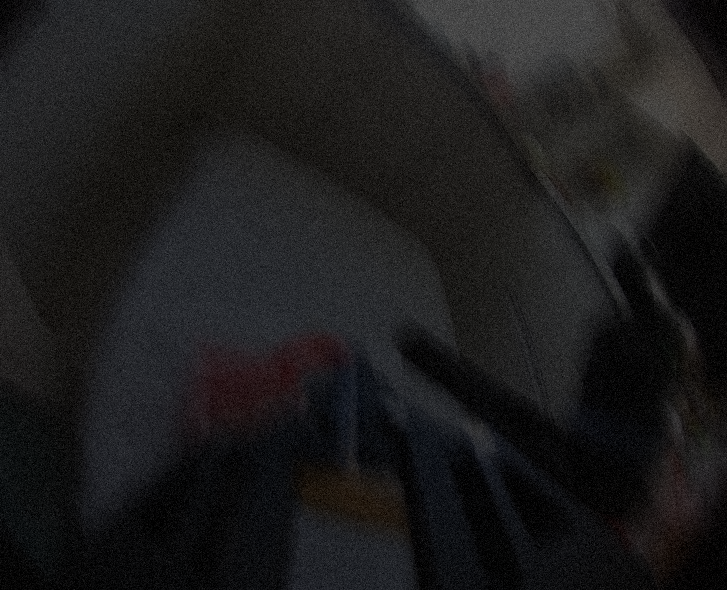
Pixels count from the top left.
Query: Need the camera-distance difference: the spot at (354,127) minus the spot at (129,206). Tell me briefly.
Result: The spot at (354,127) is farther by 0.280 m.
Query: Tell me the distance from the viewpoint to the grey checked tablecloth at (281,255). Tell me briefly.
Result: It's roughly 0.378 m from the lens.
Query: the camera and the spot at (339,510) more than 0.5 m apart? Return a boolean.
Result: False
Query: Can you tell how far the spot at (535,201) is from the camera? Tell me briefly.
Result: Somewhere near 0.932 m.
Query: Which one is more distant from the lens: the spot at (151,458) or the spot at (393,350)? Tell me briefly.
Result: The spot at (393,350) sits farther back.
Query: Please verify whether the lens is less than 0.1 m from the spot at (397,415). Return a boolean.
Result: True
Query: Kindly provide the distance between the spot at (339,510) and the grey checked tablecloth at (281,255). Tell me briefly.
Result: Approximately 0.336 m.
